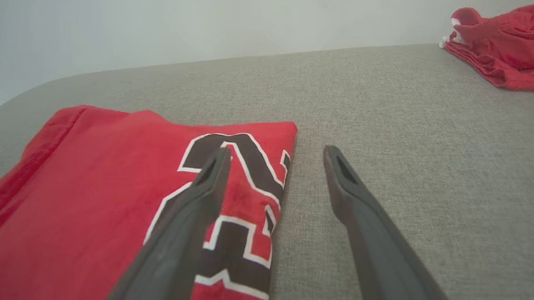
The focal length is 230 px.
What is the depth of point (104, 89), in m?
0.356
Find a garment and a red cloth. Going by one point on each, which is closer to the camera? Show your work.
Garment: at (111, 161), depth ≈ 15.6 cm
Red cloth: at (526, 51), depth ≈ 21.5 cm
Compare the depths: 15.6 < 21.5
Closer to the camera: garment
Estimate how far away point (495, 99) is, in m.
0.214
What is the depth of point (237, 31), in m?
0.550
